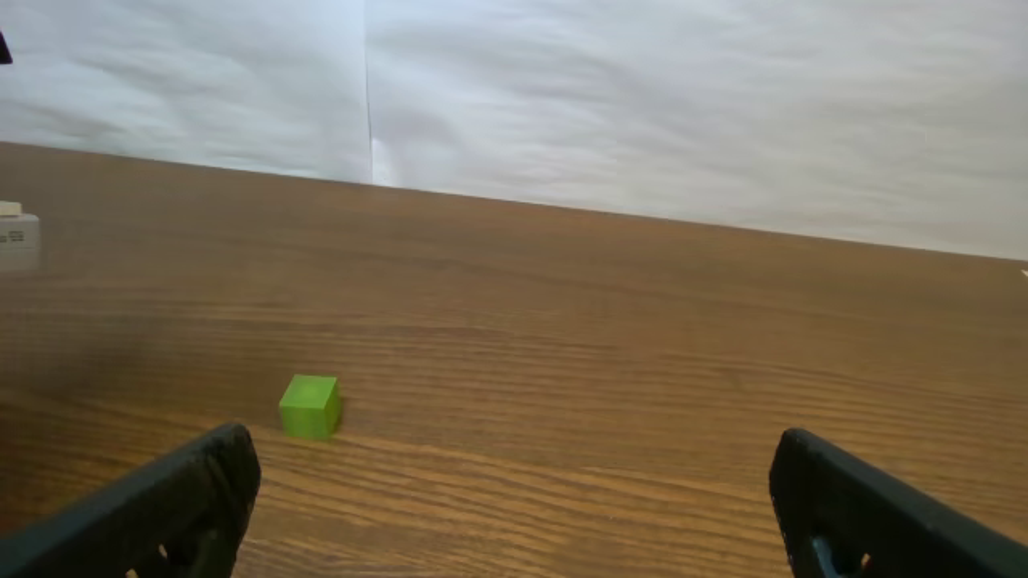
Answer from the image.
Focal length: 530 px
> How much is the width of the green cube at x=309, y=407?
The real width of the green cube at x=309, y=407 is roughly 1.3 inches.
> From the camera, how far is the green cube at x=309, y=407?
The green cube at x=309, y=407 is at a depth of 12.0 inches.
